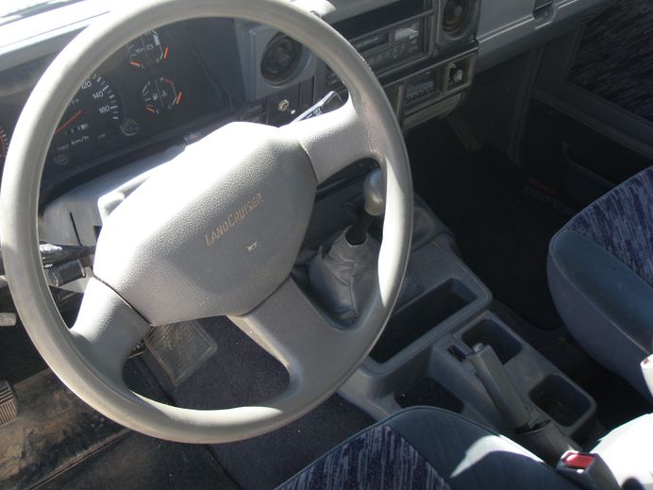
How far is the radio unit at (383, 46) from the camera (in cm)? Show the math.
Edge pixels: (326, 72), (426, 37)
Actual size ≈ 14.2 cm
Size in pixels = √((426 − 326)² + (72 − 37)²) = 106 px
Focal length ≈ 830 px
Distance from the camera = focal length × actual size ÷ size in pixels = 830 × 14.2 ÷ 106 = 111.2 cm
